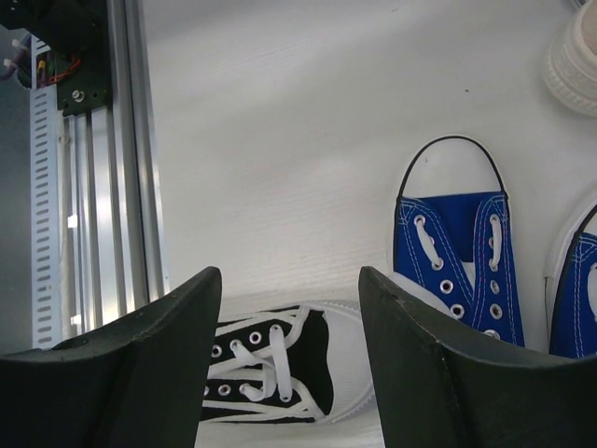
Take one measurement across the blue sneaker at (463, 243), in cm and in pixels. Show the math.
True size ≈ 8.3 cm
Edge pixels: (391, 252), (510, 238)
Size in pixels = √((510 - 391)² + (252 - 238)²) = 120 px
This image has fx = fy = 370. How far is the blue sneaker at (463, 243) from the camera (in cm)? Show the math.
Distance = focal length · true size / size in pixels = 370 · 8.3 / 120 = 25.6 cm
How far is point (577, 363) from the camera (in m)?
0.04
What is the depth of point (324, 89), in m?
0.36
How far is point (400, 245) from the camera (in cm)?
27.9
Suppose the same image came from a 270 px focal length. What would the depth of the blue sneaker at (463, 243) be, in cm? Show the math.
Distance = focal length · true size / size in pixels = 270 · 8.3 / 120 = 18.7 cm
